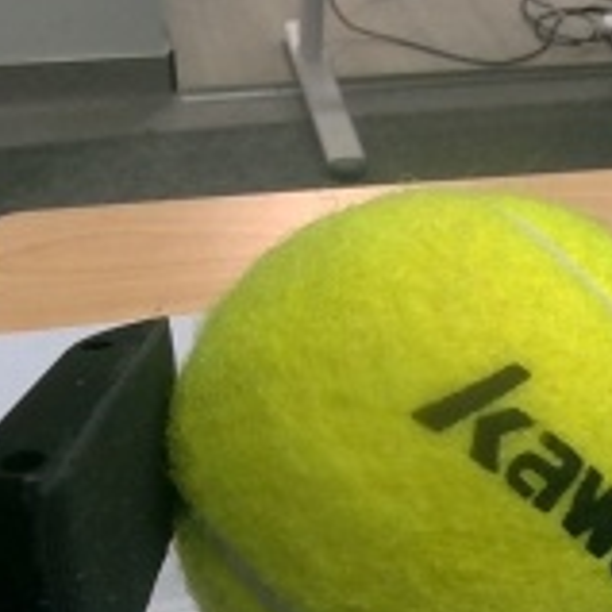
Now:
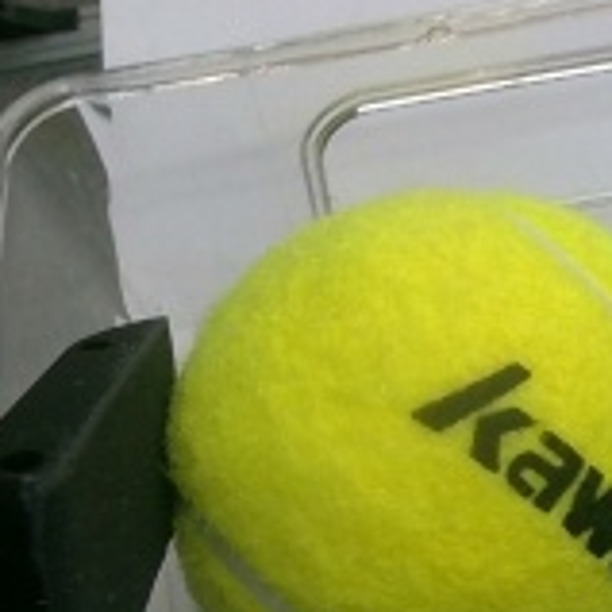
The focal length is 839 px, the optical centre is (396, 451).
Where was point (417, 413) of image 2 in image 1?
moved
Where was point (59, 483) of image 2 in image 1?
on the gripper
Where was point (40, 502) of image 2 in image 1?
on the gripper
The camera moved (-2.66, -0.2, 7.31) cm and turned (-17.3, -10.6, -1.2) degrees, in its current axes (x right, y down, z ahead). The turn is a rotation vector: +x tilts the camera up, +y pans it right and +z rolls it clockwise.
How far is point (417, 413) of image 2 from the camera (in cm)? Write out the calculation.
Same point in image 1: it moved, so can't triangulate
Depth by eye ≈ 6.7 cm
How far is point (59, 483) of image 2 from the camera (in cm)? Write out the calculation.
Same point in image 1: it moves with the camera, so can't triangulate
Depth by eye ≈ 7.0 cm
